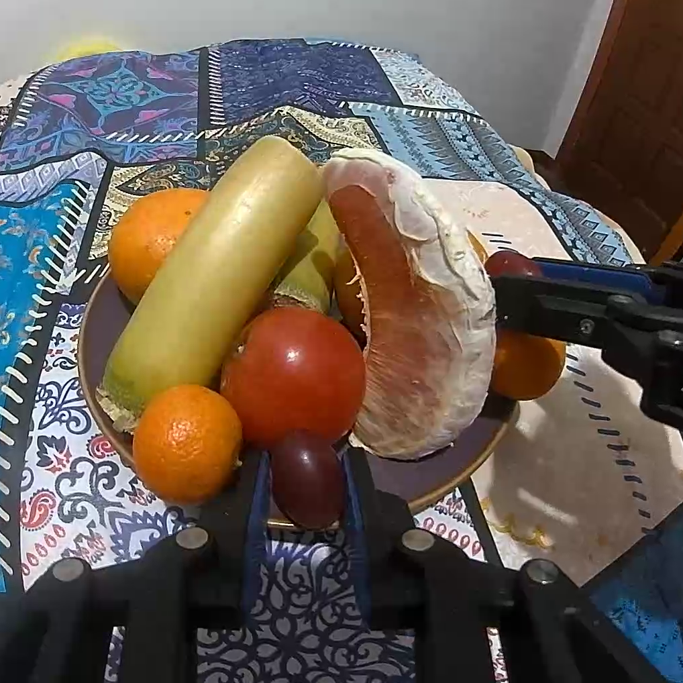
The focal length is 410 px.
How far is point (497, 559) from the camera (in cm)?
12.9
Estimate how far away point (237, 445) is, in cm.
11.0
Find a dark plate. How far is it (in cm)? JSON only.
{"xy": [420, 482], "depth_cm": 13.1}
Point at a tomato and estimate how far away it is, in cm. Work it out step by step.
Location: (297, 370)
Edge pixels: (221, 381), (365, 369)
Span in pixels = sqrt((365 - 221)^2 + (381 - 369)^2) = 144 px
True span ≈ 4.5 cm
Distance from the camera = focal length * true span / span in pixels = 410 * 4.5 / 144 = 12.8 cm
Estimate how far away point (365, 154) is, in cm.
12.0
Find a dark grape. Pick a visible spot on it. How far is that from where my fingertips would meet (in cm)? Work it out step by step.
Where the fingertips would meet: pixel (307, 463), depth ≈ 13.1 cm
Dark grape: pixel (308, 476), depth ≈ 10.8 cm
Forward = object depth - fingertip depth = 10.8 - 13.1 = -2.3 cm
Right of the fingertips ≈ 0.0 cm
Down from the fingertips ≈ -0.3 cm
Total distance = sqrt(forward^2 + right^2 + down^2) = sqrt((-2.3)^2 + 0.0^2 + (-0.3)^2) = 2.3 cm
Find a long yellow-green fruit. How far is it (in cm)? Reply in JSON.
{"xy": [207, 288], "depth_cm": 12.8}
